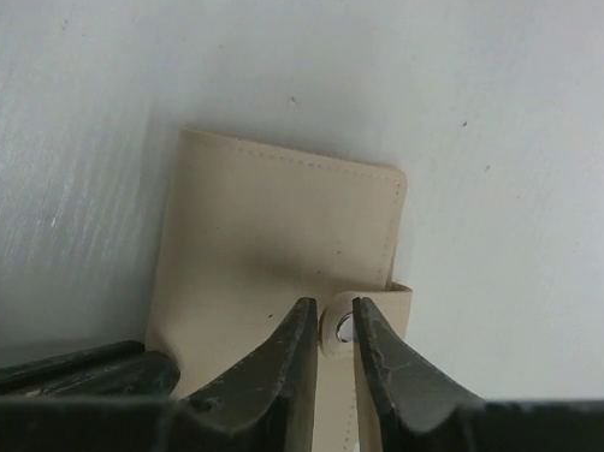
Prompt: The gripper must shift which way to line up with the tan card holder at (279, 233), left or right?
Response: Left

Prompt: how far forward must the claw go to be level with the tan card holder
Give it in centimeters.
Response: 2.1 cm

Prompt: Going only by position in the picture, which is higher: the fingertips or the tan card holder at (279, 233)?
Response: The tan card holder at (279, 233)

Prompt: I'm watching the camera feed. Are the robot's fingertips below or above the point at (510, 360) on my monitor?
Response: Above

